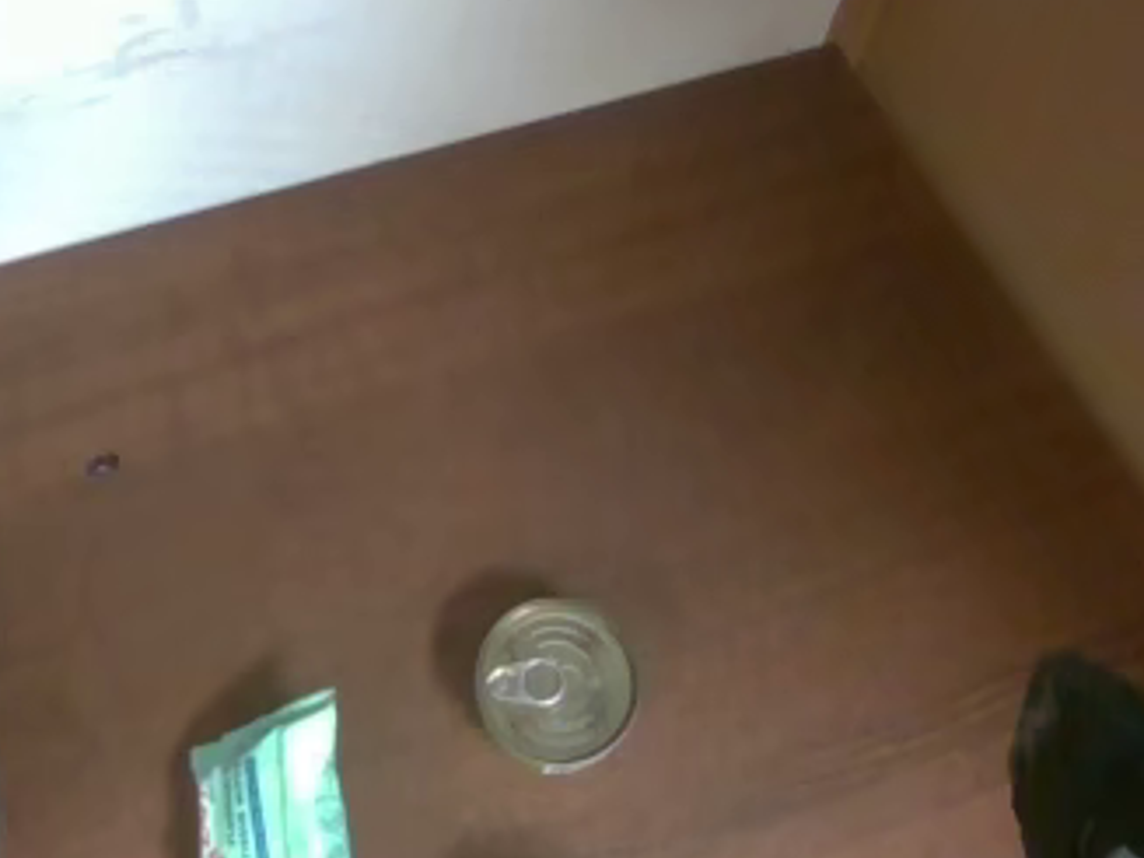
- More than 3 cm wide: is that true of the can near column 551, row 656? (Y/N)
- Y
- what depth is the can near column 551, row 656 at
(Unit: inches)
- I'd estimate 20.8 in.
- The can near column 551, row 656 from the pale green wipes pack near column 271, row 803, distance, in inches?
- About 5.5 in.
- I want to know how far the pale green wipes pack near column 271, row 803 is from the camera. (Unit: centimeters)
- Maybe 48.6 cm.
